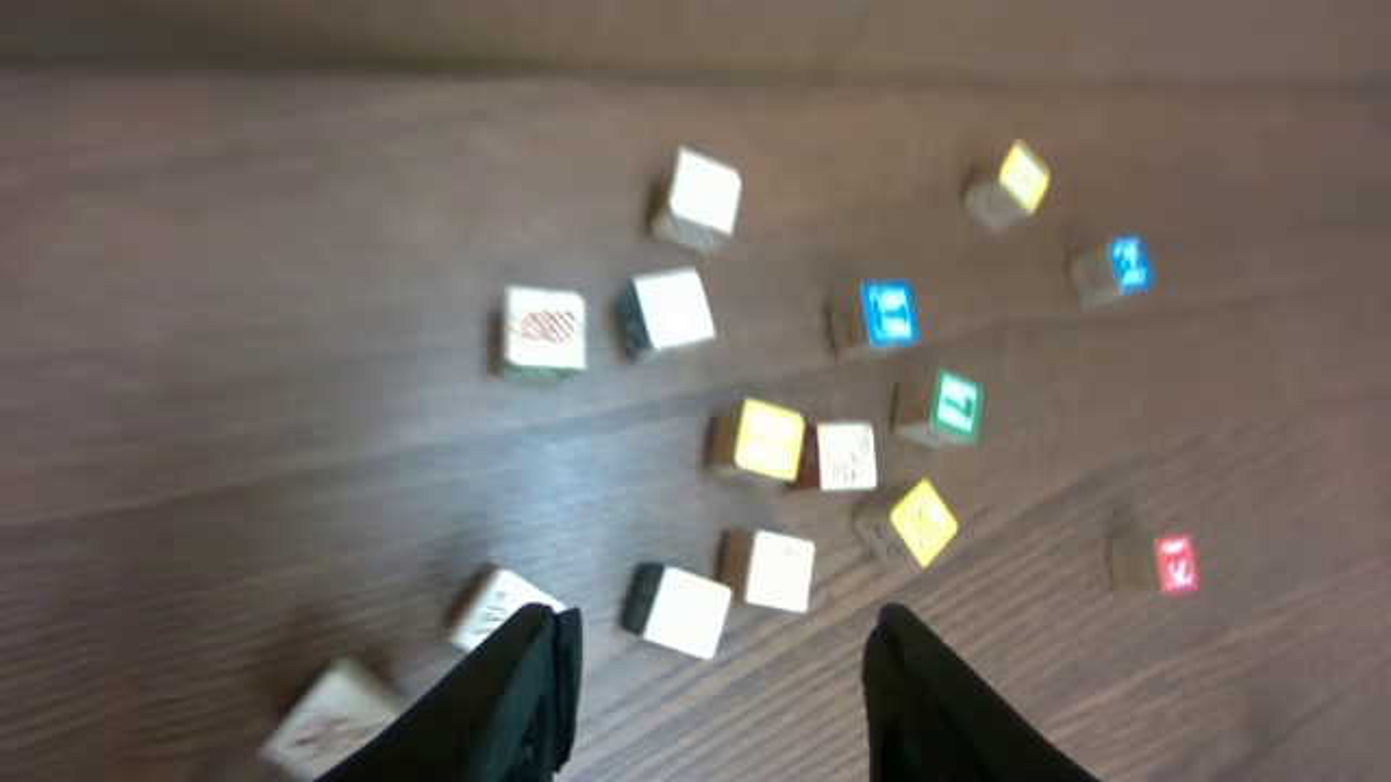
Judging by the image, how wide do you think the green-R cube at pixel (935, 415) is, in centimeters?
around 4.3 centimeters
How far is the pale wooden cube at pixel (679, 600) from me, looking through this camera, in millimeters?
around 284 millimeters
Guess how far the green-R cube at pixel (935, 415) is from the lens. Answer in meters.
around 0.349 meters
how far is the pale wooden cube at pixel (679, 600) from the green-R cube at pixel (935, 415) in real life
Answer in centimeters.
around 15.8 centimeters
